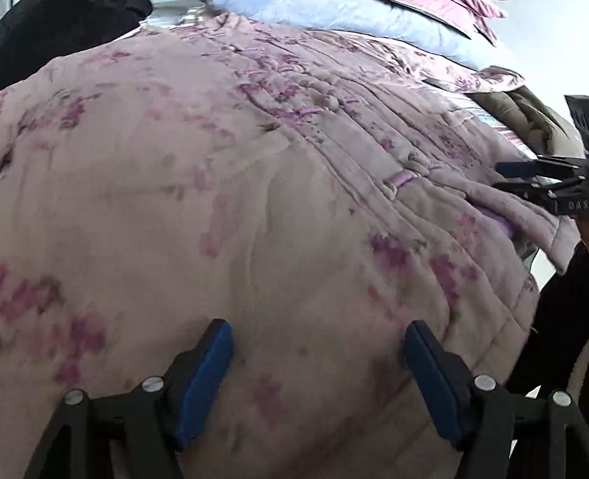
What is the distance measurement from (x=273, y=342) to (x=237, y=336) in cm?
1.6

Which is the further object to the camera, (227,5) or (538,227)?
(227,5)

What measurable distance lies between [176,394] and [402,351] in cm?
9.5

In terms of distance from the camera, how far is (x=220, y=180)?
0.574 ft

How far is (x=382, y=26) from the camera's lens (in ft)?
1.789

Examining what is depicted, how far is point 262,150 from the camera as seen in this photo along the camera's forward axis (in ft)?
0.661

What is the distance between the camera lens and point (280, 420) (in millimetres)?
97

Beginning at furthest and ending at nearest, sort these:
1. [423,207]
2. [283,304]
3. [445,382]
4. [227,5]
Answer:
[227,5] > [423,207] > [283,304] > [445,382]

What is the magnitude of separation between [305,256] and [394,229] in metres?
0.057

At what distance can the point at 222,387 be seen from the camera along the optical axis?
0.338ft

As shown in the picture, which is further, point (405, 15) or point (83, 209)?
point (405, 15)

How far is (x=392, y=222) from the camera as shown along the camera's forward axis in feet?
0.552

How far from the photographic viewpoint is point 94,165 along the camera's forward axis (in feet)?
0.520

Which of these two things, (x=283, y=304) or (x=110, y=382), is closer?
(x=110, y=382)

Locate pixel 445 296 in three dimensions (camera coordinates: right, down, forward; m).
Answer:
(0.078, 0.029, 0.137)

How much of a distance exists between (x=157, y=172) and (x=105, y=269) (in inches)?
2.84

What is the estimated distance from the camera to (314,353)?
4.58 inches

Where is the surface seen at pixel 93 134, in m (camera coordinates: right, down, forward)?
(-0.154, -0.080, 0.176)

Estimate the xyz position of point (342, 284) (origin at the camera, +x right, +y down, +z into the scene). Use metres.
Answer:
(0.023, 0.021, 0.137)

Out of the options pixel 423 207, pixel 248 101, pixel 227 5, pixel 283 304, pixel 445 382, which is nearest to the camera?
pixel 445 382

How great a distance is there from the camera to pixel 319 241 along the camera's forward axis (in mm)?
154

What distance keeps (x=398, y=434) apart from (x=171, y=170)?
18.7 centimetres

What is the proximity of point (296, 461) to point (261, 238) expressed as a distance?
0.351ft
